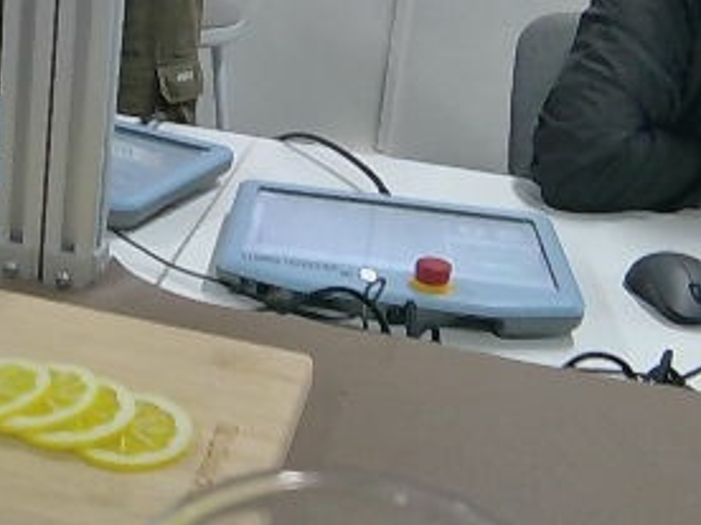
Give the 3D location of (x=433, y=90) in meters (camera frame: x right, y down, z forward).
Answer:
(0.182, -0.382, 2.604)

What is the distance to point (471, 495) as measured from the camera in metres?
0.559

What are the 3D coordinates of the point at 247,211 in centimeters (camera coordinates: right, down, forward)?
(-9.3, -4.6, 106.1)

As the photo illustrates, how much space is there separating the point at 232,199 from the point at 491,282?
12.04 inches

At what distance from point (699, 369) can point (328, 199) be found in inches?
14.41

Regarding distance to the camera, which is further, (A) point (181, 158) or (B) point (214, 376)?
(A) point (181, 158)

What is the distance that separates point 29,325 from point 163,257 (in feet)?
1.361

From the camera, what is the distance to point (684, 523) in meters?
0.565

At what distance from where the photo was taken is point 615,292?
1.078m

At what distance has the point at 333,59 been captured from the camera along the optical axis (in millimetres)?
2597

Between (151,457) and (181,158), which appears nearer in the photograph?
(151,457)

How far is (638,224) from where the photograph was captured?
4.122 ft

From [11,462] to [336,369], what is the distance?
20.9 cm

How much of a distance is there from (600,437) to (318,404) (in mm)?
144

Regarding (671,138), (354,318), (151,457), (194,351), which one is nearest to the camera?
(151,457)

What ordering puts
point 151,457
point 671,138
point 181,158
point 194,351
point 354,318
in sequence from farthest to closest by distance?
point 671,138, point 181,158, point 354,318, point 194,351, point 151,457

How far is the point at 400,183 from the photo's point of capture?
128.2 cm

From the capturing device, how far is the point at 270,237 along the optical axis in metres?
1.019

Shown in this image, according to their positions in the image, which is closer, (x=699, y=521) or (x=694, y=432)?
(x=699, y=521)

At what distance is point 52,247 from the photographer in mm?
669

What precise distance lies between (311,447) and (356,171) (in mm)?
737

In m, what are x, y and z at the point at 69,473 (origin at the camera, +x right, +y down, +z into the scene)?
(-0.117, 0.088, 0.493)

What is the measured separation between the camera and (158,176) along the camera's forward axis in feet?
3.689
